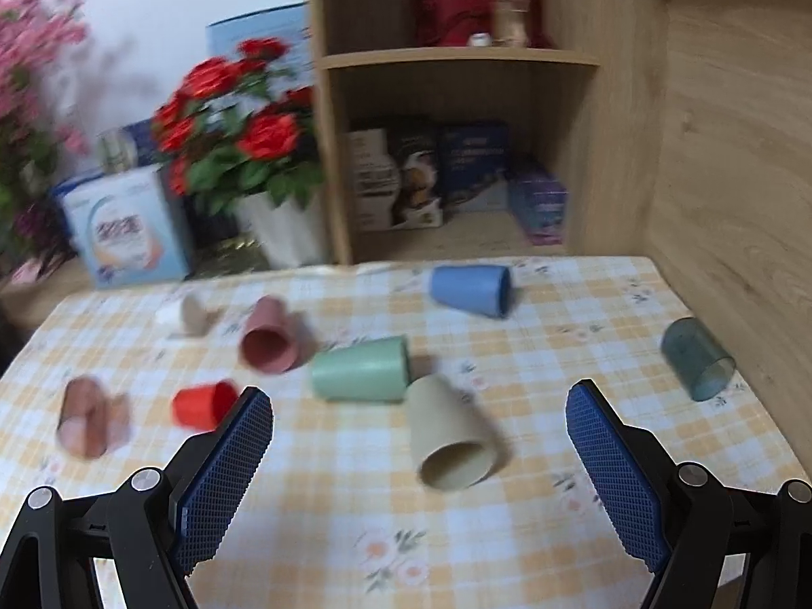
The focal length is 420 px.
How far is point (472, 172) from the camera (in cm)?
90.5
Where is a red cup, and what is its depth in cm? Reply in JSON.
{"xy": [201, 409], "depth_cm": 38.6}
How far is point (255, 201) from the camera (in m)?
0.620
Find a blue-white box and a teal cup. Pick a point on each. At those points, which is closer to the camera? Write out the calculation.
Blue-white box: at (125, 220), depth ≈ 70.5 cm
Teal cup: at (371, 370), depth ≈ 42.9 cm
Compare the depths: 42.9 < 70.5
Closer: teal cup
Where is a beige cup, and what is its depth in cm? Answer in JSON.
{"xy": [450, 428], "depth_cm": 34.6}
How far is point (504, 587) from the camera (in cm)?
27.1
